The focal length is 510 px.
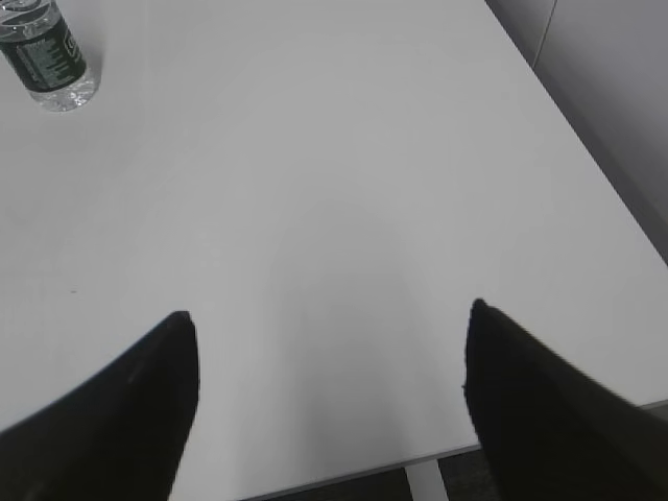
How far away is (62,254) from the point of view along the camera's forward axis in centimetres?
39.5

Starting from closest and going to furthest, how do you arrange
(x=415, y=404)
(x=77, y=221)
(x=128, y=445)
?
(x=128, y=445), (x=415, y=404), (x=77, y=221)

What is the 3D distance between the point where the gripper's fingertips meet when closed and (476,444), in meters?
0.221

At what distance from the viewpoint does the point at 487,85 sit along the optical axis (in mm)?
495

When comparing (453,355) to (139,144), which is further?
(139,144)

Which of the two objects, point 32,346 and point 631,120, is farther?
point 631,120

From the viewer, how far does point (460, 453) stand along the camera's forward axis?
11.91 inches

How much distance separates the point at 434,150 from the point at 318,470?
27.2cm

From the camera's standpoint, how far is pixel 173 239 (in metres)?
0.398

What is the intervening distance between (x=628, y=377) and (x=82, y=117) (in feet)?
1.634

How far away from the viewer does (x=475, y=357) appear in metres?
0.112

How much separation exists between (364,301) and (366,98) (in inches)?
8.64

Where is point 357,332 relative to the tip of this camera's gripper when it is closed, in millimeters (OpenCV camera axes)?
(16, 43, 224)

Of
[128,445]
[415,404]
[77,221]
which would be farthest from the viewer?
[77,221]

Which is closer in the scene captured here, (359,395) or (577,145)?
(359,395)

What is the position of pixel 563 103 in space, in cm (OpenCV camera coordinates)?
(24.4, -13.8, 55.6)

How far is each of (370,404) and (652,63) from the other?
366mm

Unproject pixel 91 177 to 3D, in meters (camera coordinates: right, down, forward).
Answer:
(-0.210, -0.046, 0.442)

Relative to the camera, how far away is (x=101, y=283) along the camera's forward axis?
37.7 centimetres

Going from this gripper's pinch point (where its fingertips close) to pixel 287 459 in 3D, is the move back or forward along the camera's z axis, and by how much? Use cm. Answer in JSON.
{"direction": "forward", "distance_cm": 17.9}

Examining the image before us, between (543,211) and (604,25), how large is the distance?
0.685 ft

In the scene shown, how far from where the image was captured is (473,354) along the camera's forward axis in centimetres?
11.4

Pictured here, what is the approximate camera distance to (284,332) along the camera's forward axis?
1.140 ft

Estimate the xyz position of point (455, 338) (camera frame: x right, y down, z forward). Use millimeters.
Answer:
(79, 71, 340)

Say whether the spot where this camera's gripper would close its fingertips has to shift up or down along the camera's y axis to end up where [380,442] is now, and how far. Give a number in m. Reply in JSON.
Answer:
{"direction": "down", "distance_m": 0.099}

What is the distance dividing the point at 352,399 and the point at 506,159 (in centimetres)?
24.3

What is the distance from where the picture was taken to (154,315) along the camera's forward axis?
359 millimetres
